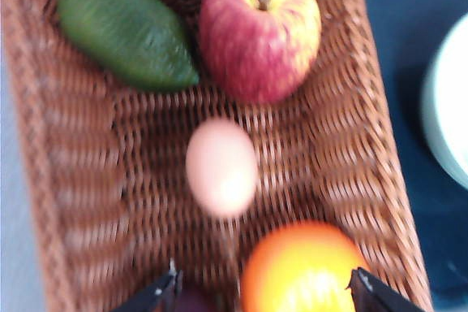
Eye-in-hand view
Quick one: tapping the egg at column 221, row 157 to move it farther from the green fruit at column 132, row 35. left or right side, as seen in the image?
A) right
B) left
B)

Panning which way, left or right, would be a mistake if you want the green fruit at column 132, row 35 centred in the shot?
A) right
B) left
A)

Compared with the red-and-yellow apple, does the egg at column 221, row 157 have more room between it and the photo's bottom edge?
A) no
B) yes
A)

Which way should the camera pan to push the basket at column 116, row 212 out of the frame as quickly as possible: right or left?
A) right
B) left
A)

